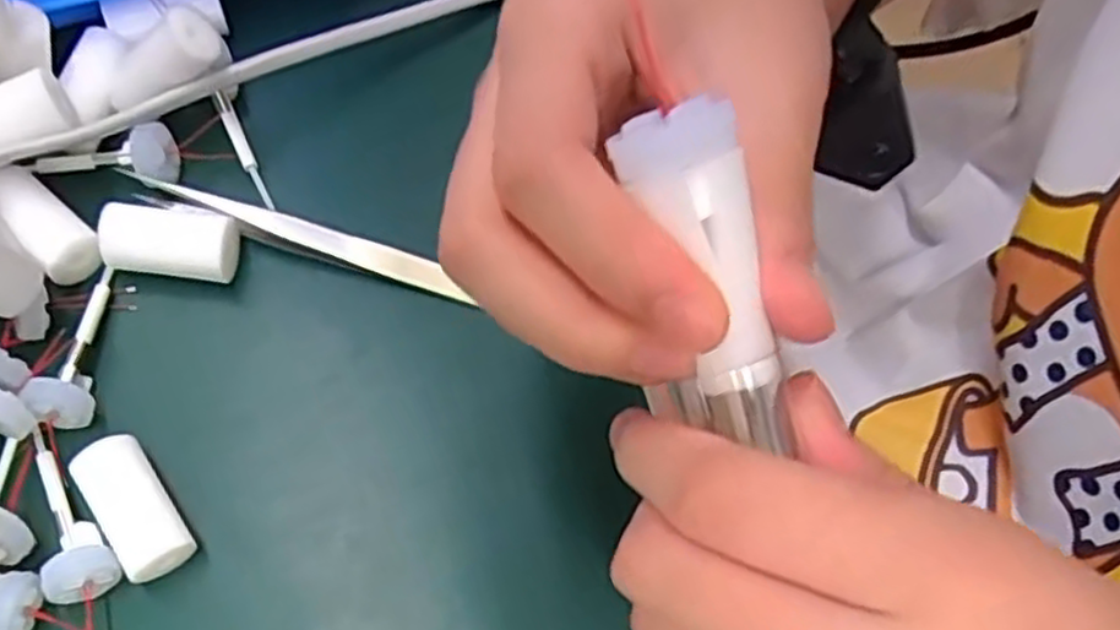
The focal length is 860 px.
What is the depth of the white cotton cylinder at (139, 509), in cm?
25.3
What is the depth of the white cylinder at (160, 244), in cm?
28.2
